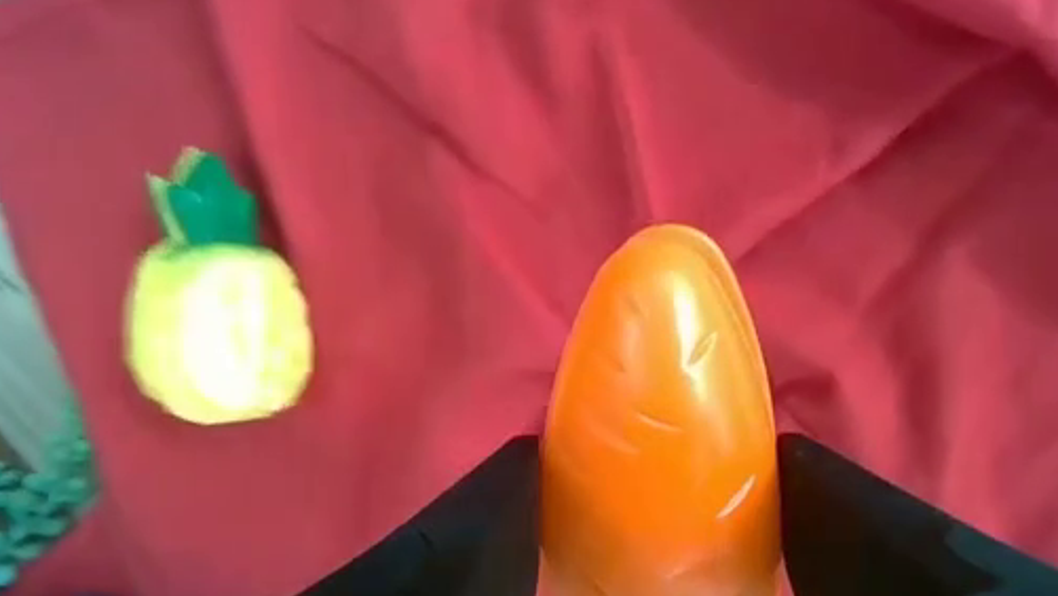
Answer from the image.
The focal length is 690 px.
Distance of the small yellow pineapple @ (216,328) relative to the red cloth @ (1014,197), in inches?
8.2 inches
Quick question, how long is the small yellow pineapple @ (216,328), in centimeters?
7.8 centimeters
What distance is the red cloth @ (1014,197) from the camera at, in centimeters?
16.7 centimeters
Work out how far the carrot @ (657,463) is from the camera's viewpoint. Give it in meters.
0.087 meters
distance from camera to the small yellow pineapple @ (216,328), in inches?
7.2 inches
